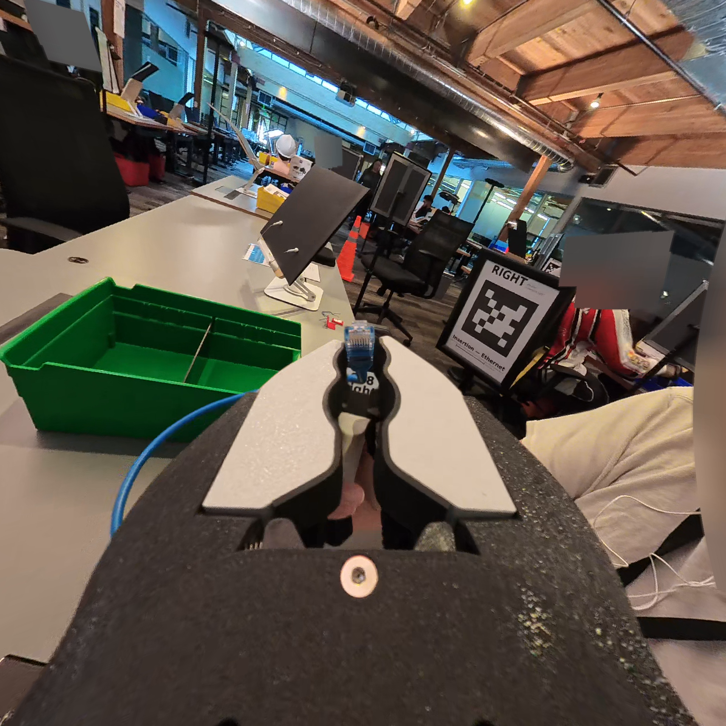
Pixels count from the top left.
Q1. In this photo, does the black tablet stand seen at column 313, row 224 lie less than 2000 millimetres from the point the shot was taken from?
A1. Yep.

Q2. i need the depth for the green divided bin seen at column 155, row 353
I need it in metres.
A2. 0.482 metres.

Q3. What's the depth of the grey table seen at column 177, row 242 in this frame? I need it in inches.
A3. 38.4 inches.

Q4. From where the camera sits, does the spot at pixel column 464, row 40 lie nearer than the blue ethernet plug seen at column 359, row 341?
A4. Nope.

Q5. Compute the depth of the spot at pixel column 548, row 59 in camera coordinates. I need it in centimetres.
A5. 426.1 centimetres.

